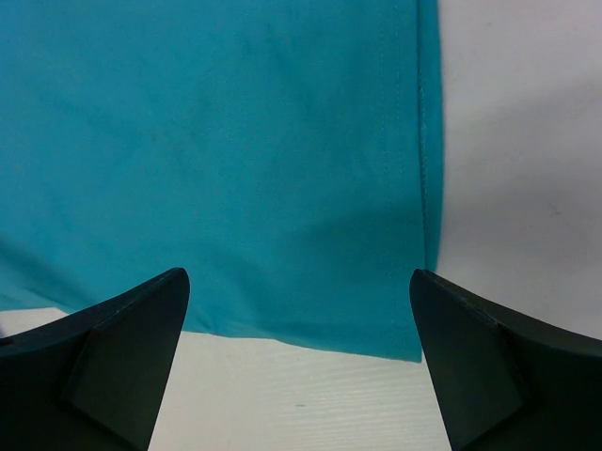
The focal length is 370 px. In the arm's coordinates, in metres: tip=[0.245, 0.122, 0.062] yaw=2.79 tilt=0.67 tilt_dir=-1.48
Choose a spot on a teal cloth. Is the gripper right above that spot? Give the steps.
Teal cloth: pixel (245, 143)
Where the gripper would land: (327, 232)
Gap right in the image ~ -0.047 m
Gap up in the image ~ 0.047 m
Image right, in the arm's axes = (cos(yaw), sin(yaw)) = (cos(2.79), sin(2.79)) = (-0.939, 0.344)
Image up, in the arm's axes = (-sin(yaw), cos(yaw)) = (-0.344, -0.939)
Move = gap right * image right + gap up * image up = -0.047 * (-0.939, 0.344) + 0.047 * (-0.344, -0.939) = (0.028, -0.060) m
Target = tip + move = (0.245, 0.122) + (0.028, -0.060) = (0.273, 0.062) m
Distance to move = sqrt(0.028**2 + (-0.060)**2) = 0.066 m
Lined up (within 0.02 m)? 0.066 >= 0.02, so no
